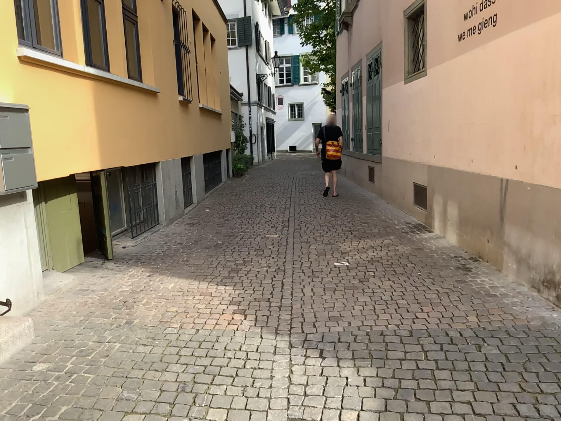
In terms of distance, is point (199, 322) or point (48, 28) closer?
point (199, 322)

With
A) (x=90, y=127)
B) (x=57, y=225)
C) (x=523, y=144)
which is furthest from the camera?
(x=90, y=127)

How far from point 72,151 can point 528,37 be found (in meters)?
4.21

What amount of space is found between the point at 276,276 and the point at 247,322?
1.20m

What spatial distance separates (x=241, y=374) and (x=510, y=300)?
235 cm

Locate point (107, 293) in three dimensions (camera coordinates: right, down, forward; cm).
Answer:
(-152, 75, 420)

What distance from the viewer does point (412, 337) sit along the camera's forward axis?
10.7 feet

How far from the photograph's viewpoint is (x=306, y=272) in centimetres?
495

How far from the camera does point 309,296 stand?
4.23 metres

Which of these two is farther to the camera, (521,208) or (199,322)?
(521,208)

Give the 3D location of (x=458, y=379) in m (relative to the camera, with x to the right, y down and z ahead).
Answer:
(1.06, 0.98, 2.70)

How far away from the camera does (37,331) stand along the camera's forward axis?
3.37m

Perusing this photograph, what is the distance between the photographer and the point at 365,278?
183 inches

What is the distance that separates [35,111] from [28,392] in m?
2.44

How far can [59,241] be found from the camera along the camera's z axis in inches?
171

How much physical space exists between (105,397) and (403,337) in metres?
1.98

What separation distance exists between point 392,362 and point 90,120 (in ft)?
12.0

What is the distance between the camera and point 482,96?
4.76 meters

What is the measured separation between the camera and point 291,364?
2990 millimetres

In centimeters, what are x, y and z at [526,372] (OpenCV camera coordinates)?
(147, 95, 272)

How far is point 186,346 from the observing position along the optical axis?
3221mm

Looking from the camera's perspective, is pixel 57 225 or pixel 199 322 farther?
pixel 57 225

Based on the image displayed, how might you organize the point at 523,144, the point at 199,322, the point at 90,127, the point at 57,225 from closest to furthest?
the point at 199,322
the point at 523,144
the point at 57,225
the point at 90,127
